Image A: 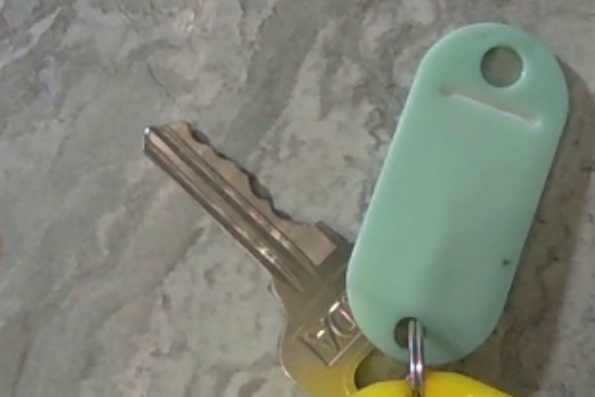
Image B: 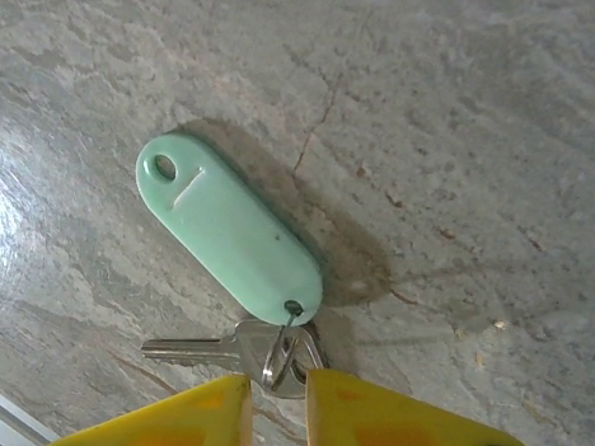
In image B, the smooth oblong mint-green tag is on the left.
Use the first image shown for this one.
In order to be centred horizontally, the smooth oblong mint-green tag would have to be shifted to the left.
